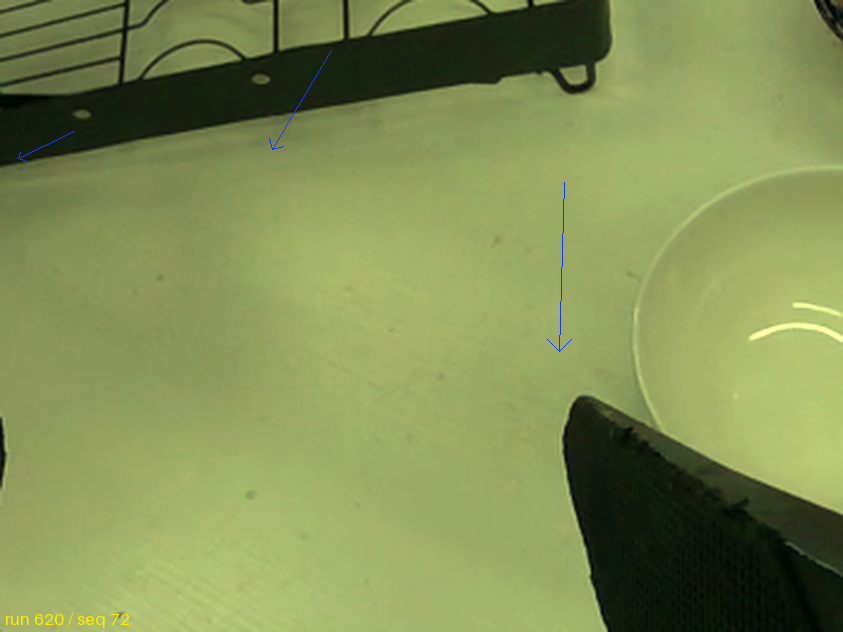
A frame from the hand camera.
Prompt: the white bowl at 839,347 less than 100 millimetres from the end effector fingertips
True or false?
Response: false

